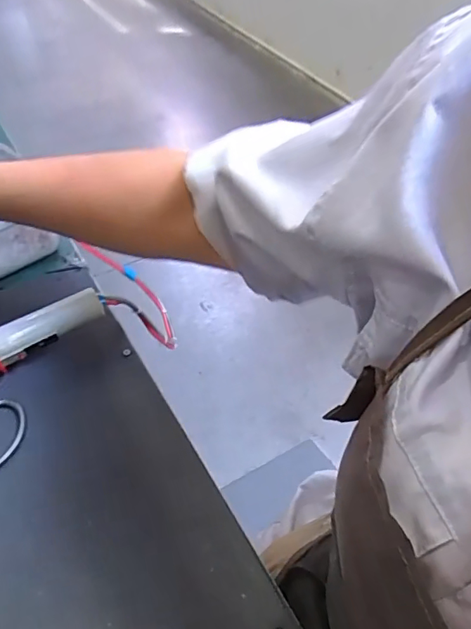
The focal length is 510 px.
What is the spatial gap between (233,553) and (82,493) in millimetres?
129

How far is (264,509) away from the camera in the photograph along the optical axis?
1113 mm

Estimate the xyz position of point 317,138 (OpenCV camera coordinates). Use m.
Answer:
(0.043, -0.093, 0.302)

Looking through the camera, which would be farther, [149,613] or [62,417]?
[62,417]

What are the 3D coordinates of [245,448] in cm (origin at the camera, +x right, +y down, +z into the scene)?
(2.2, 34.4, 124.9)

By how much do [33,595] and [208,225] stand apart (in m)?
0.288

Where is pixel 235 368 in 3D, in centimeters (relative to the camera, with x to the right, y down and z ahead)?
(-0.4, 16.2, 143.5)

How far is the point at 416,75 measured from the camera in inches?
9.66

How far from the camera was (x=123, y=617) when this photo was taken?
1.022ft

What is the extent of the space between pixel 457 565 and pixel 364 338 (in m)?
0.114

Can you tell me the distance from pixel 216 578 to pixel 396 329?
216mm

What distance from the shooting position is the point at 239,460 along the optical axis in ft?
3.989

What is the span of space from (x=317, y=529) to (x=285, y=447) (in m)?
0.849

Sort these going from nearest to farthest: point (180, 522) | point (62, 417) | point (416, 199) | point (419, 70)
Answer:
point (416, 199), point (419, 70), point (180, 522), point (62, 417)

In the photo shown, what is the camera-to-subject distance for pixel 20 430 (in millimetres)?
409

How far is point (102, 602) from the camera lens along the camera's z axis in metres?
0.317

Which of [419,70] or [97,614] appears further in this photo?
[97,614]

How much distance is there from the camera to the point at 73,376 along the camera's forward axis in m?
0.452

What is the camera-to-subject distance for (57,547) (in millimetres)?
342

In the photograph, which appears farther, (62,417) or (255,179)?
(62,417)

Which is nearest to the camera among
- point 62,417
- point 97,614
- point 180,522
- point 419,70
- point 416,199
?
point 416,199

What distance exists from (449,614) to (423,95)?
0.203m

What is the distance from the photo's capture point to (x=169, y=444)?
407mm
